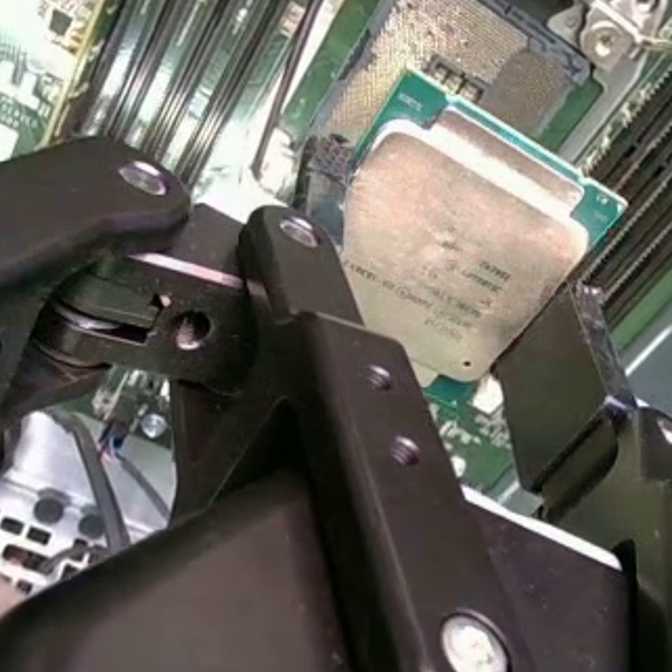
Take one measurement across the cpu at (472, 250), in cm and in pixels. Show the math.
True size ≈ 4.4 cm
Edge pixels: (350, 174), (549, 299)
Apparent size = sqrt((549 - 350)^2 + (299 - 174)^2) = 235 px
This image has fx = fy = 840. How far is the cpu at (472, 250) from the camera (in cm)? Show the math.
Distance = focal length * true size / apparent size = 840 * 4.4 / 235 = 15.7 cm
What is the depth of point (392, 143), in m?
0.137
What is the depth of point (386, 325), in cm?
15.9
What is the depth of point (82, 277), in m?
0.101
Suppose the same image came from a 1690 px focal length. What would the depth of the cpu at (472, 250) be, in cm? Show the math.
Distance = focal length * true size / apparent size = 1690 * 4.4 / 235 = 31.6 cm
